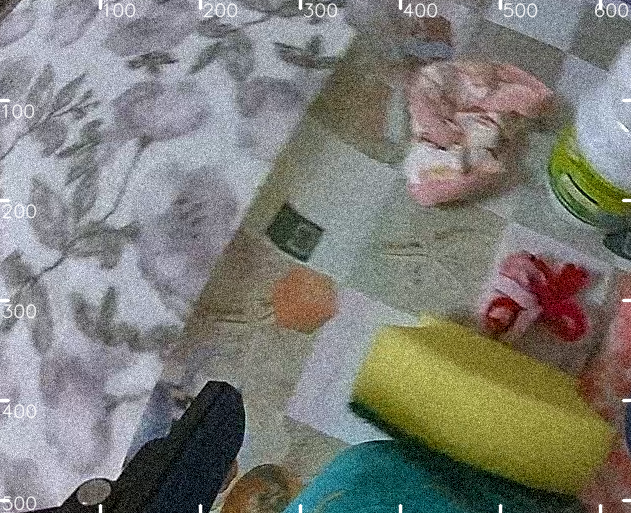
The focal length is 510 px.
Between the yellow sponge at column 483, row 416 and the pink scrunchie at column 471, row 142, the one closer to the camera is the yellow sponge.
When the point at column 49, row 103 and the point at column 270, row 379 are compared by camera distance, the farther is the point at column 49, row 103.
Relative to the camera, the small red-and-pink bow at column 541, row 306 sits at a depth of 8.1 inches.
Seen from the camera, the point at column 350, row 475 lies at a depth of 5.2 inches.
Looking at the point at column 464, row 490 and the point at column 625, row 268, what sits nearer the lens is the point at column 464, row 490.
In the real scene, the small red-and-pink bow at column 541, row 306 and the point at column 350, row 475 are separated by 4.9 inches, point to point.
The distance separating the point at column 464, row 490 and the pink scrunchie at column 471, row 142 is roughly 6.3 inches.
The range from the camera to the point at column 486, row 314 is 8.7 inches.
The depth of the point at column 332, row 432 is 8.5 inches.
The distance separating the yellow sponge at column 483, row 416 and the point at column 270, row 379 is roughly 4.8 inches.
